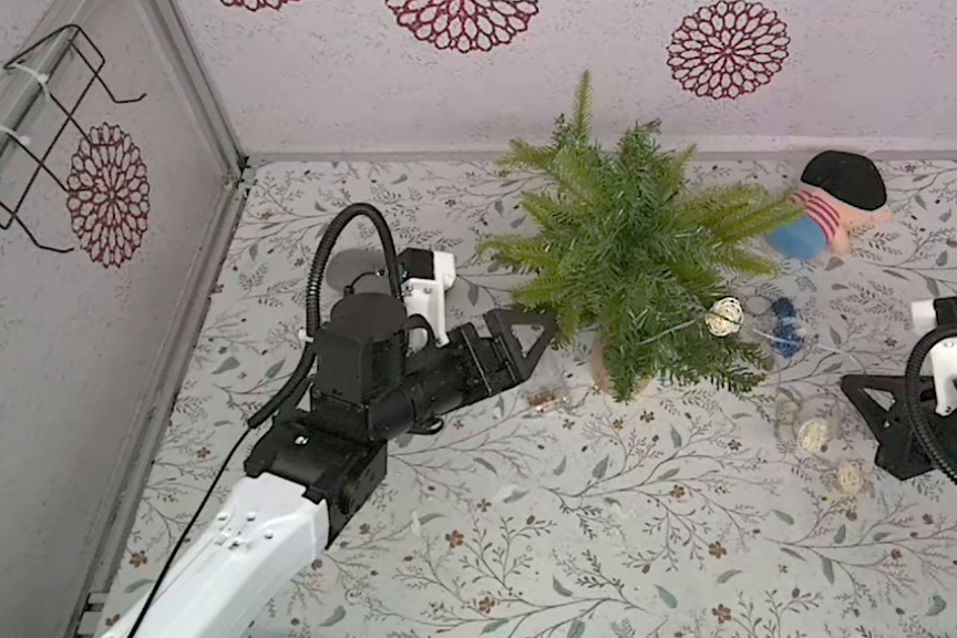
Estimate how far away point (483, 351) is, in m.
0.695
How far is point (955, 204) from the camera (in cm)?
119.1
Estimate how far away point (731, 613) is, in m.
0.833
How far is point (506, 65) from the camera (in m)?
1.154
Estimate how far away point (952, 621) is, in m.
0.827
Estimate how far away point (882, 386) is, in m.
0.694
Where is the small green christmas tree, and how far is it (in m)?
(629, 250), 0.769 m
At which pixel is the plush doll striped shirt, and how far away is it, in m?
(840, 194), 1.091 m
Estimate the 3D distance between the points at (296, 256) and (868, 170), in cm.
78.4
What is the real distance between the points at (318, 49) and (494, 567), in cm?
71.5
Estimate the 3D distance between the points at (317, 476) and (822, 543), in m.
0.558
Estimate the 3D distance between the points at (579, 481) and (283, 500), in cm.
43.4
